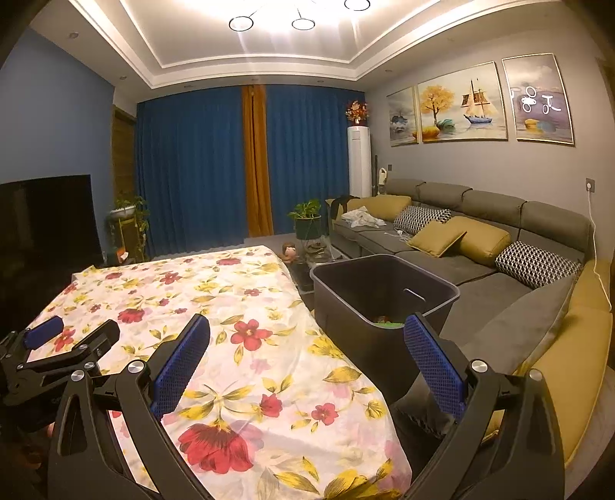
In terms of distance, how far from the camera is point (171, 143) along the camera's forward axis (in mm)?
2747

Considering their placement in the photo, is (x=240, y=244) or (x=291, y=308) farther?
(x=240, y=244)

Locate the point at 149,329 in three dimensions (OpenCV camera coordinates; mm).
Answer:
(-292, 144, 356)

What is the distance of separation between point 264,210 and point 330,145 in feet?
4.66

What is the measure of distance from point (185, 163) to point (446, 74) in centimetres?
350.6

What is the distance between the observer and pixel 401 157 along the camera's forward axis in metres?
2.84

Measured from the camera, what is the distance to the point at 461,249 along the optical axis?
5.083 ft

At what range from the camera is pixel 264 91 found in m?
2.91

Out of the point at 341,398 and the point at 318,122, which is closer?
the point at 341,398

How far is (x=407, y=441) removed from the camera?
35.1cm

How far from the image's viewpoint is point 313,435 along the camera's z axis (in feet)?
0.61

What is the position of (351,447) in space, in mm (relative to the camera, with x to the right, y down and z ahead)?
(44, 190, 169)

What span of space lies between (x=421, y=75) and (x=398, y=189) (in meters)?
1.56

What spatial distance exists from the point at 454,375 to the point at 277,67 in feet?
11.56

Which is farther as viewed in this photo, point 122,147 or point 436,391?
point 122,147

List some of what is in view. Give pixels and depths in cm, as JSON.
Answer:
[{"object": "table", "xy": [215, 308], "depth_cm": 43.6}]

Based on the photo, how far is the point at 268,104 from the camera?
2.99m

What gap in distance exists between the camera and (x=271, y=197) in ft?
11.09
